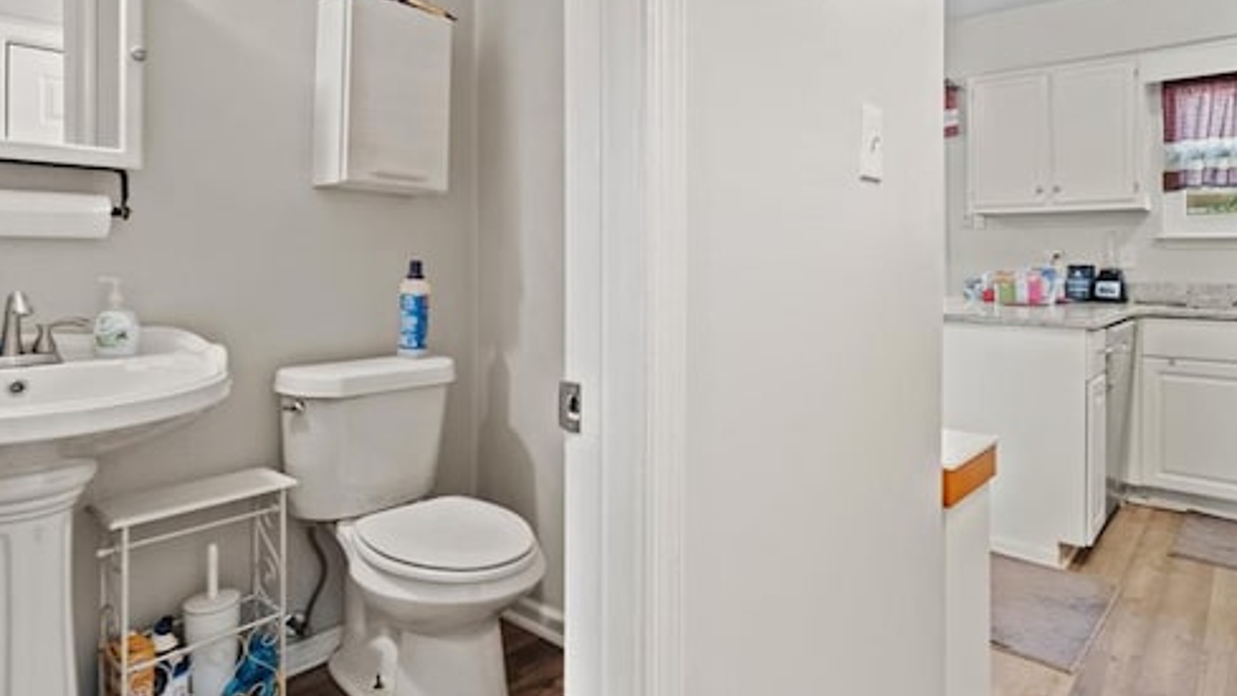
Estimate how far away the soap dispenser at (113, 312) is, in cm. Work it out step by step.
Edge pixels: (115, 277), (115, 357)
Physical size ≈ 17.3 cm
Size in pixels = 357 − 277 = 80 px
Focal length ≈ 750 px
Depth = focal length × physical size ÷ size in pixels = 750 × 17.3 ÷ 80 = 162.2 cm
